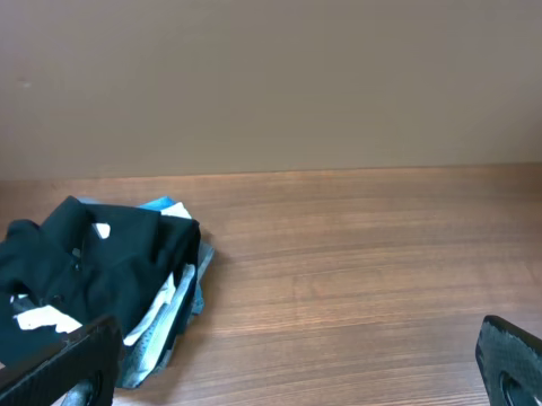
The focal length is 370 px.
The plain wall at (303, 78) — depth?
Roughly 25.7 in.
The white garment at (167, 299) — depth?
Roughly 21.6 in.
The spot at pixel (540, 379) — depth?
Roughly 2.6 in.
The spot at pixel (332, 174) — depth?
Roughly 33.3 in.
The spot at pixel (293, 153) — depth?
Roughly 31.7 in.
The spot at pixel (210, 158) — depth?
Roughly 31.6 in.
